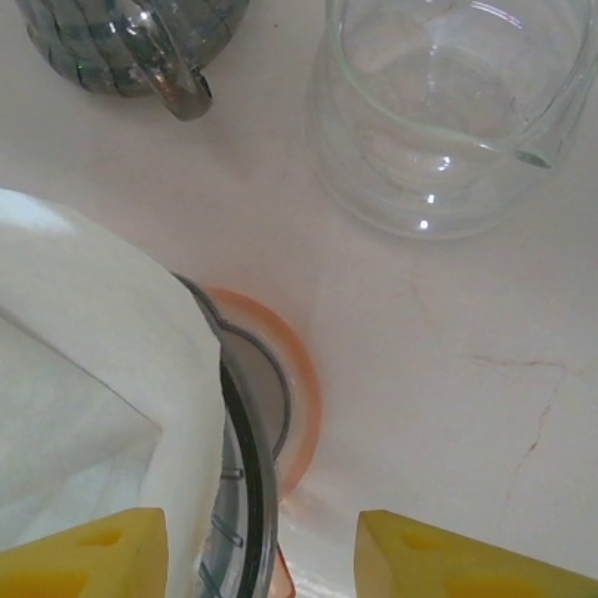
Suppose the planner mirrors the frame horizontally. Which side, left or right, holds the handle at [130, 27]? Return JSON. -> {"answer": "right"}
Which side of the gripper, left or right, faces away from the handle at [130, 27] in the camera image? Return JSON. -> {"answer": "right"}
